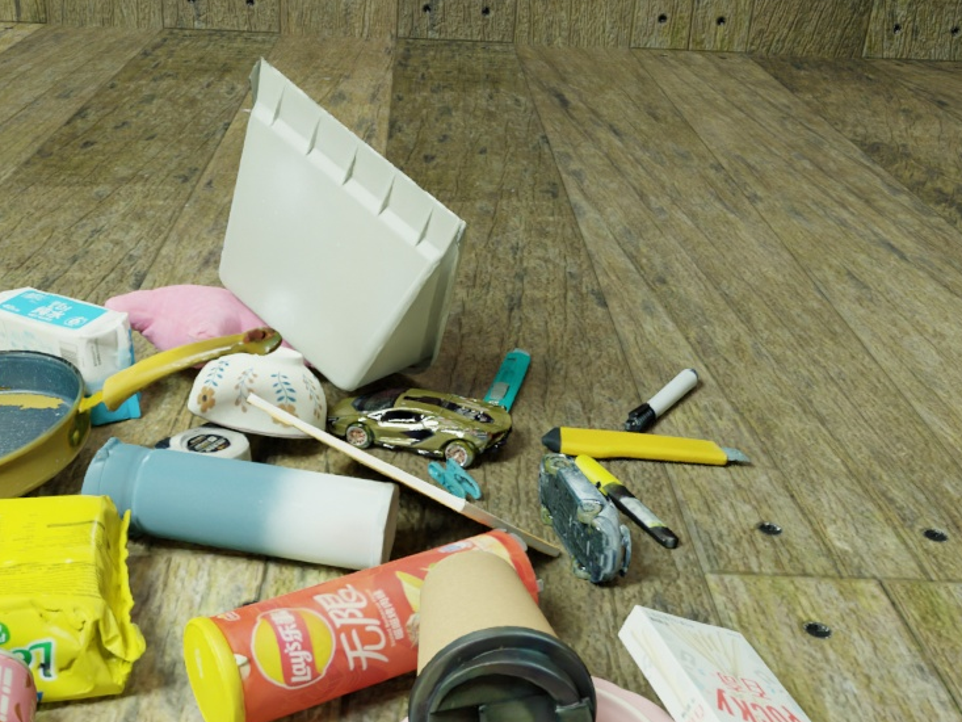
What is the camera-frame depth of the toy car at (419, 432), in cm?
99.8
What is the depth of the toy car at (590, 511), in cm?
86.3
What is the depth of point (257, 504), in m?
0.81
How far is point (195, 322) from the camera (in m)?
1.03
